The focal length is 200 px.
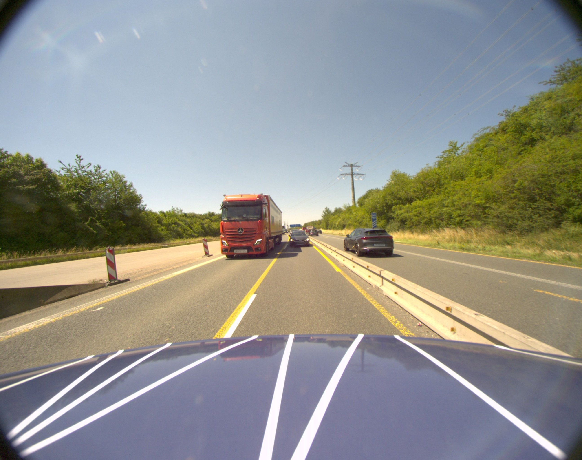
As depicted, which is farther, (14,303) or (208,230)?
(208,230)

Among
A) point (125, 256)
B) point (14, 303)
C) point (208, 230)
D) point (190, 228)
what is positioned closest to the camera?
point (14, 303)

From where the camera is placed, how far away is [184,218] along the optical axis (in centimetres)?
5687

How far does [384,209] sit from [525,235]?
18023 millimetres

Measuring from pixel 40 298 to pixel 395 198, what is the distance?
3070 centimetres

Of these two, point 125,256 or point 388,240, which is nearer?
point 388,240

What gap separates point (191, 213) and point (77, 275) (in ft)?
185

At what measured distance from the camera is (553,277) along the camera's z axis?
6.05 m

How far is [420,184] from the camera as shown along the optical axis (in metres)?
22.6

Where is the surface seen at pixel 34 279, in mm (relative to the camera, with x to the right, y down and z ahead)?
(-13841, 2515, 10995)

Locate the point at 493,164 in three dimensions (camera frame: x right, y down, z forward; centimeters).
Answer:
(1672, -565, 1698)

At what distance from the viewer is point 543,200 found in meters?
10.9

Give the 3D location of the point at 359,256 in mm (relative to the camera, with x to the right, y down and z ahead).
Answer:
(3844, 1390, 11710)

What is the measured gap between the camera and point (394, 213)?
2798 centimetres

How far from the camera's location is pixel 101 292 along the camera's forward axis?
6.11 m

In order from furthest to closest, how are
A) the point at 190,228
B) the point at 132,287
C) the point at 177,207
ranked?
1. the point at 177,207
2. the point at 190,228
3. the point at 132,287

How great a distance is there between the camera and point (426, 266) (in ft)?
27.2

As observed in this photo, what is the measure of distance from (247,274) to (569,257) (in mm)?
12420

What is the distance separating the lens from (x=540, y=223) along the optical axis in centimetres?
1079

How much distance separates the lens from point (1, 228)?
69.3ft

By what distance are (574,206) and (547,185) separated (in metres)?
1.42

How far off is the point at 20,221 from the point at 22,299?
3181cm

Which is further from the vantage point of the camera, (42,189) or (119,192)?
(119,192)
